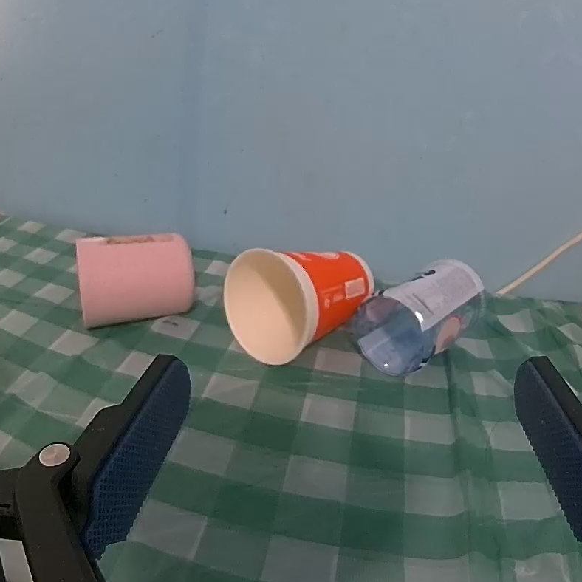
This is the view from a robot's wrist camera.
**Suppose someone pokes the pink cup @ [128, 277] so it slides left in the picture; does it go away from the centre or toward the centre of the frame?**
away from the centre

**Numbering the items starting from the image's right edge, which gets number 1, the orange cup @ [283, 300] or the pink cup @ [128, 277]?**
the orange cup

